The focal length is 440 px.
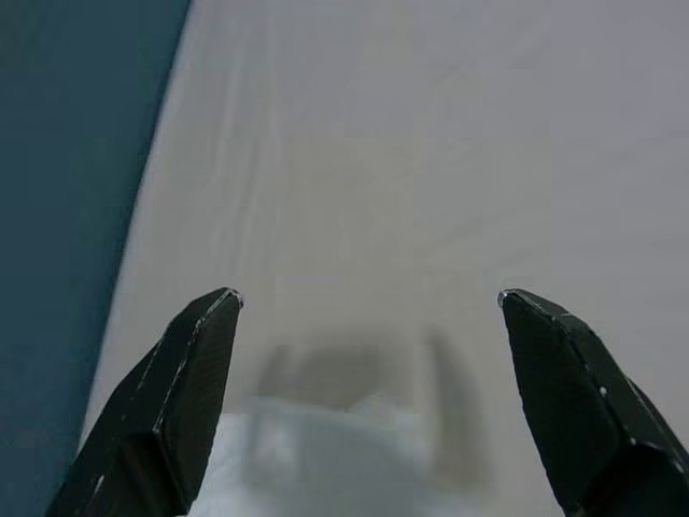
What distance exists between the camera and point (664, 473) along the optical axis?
0.06 meters

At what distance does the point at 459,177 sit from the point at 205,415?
0.19 meters

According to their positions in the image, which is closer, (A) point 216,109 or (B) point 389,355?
(B) point 389,355

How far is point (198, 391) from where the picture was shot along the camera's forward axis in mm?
79

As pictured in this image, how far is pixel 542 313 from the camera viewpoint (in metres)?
0.09

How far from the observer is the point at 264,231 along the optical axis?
27.8 cm

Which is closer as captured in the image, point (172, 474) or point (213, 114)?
point (172, 474)

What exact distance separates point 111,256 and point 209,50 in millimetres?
228

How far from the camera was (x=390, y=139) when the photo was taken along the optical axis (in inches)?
10.45

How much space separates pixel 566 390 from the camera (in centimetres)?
7.8

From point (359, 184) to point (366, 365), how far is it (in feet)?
0.35

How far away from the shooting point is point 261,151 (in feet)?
1.08

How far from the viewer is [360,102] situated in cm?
29.8

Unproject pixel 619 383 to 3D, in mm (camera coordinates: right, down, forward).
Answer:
(45, 21, 72)

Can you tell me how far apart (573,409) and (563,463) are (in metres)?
0.01

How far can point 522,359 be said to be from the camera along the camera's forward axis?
0.314 feet

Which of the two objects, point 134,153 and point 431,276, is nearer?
point 431,276

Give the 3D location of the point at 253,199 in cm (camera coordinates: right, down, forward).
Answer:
(-6.5, -4.0, 30.3)

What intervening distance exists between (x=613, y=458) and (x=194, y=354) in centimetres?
7.0

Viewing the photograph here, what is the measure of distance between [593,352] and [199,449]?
2.89 inches

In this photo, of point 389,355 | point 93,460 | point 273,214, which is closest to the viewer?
point 93,460

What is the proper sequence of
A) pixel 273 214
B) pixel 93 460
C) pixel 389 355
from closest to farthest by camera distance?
pixel 93 460, pixel 389 355, pixel 273 214

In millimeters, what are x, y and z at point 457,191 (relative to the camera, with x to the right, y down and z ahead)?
(57, -35, 230)
